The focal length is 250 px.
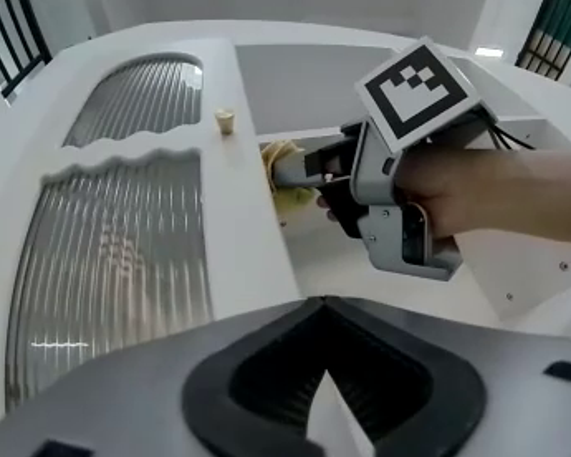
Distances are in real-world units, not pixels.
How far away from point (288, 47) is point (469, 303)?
0.643 m

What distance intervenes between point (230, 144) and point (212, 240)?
0.108 m

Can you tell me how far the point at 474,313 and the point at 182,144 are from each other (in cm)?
54.8

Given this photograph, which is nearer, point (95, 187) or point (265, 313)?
point (265, 313)

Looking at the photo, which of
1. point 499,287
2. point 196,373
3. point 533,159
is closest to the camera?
point 196,373

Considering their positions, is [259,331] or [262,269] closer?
[259,331]

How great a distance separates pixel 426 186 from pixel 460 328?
109mm

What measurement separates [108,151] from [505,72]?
6.145 ft

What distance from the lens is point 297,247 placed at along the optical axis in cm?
47.0

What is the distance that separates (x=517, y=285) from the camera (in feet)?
1.121

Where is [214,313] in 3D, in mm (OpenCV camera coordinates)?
(-46, 56, 164)

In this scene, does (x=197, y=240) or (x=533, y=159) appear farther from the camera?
(x=197, y=240)

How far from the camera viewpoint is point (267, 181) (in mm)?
225

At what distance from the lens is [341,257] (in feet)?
1.522

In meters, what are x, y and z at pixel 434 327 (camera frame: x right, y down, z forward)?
(0.050, 0.037, 0.078)

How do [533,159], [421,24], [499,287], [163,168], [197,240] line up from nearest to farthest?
[533,159], [197,240], [163,168], [499,287], [421,24]

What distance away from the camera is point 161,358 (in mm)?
71

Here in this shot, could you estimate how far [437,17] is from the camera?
2568 mm

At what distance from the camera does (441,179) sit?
145 millimetres

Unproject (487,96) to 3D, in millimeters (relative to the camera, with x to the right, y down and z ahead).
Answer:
(569, -347, 498)

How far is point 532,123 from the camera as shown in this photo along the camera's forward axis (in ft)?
1.215

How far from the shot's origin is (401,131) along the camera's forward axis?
13.2cm

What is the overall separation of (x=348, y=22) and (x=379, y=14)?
523 millimetres
